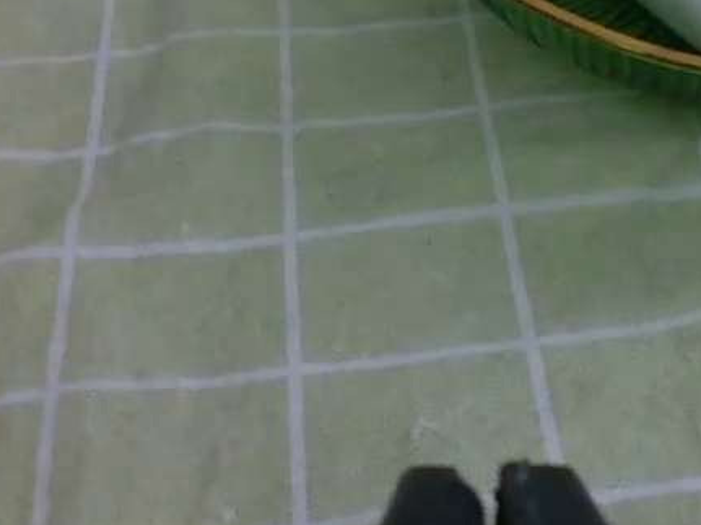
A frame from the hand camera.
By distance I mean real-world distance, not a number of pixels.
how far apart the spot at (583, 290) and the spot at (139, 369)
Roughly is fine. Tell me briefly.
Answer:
4 in
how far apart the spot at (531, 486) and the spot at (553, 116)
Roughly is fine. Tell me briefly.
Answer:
10 in
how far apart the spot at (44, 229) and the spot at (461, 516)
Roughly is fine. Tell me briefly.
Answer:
10 in
